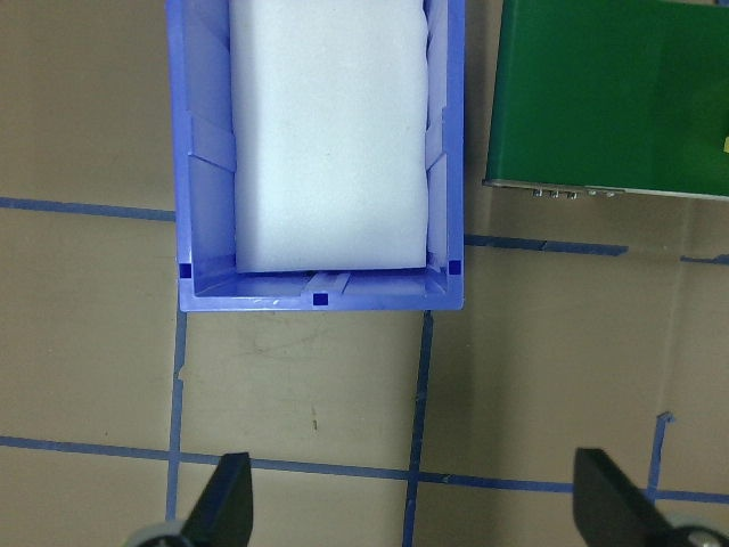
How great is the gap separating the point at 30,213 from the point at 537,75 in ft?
1.589

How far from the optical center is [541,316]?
0.514 metres

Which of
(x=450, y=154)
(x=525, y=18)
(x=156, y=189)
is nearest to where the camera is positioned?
(x=450, y=154)

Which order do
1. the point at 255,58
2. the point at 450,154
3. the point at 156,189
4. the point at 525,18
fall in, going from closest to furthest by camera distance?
the point at 450,154 < the point at 525,18 < the point at 255,58 < the point at 156,189

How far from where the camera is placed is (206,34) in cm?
40.4

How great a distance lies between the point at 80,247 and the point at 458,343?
0.381 meters

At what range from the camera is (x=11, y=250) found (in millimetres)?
516

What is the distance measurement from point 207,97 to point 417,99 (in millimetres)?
177

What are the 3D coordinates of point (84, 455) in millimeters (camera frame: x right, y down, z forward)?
(-289, 185, 535)

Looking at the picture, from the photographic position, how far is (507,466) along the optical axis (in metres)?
0.528

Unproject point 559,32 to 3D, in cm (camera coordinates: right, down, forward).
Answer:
(15.3, -19.4, 42.2)

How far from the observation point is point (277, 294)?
38.4 cm

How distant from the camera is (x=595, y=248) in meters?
0.507

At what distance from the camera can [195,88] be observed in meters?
0.381

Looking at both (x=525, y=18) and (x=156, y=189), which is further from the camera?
(x=156, y=189)

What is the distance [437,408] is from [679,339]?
245mm

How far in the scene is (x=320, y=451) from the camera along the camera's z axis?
0.530 meters

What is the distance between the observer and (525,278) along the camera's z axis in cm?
51.0

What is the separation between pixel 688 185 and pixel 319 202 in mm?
309

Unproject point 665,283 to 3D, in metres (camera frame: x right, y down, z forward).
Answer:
(0.287, 0.009, 0.509)

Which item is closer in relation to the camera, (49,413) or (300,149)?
(300,149)

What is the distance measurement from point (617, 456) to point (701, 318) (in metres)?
0.158

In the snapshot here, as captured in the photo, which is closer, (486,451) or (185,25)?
(185,25)
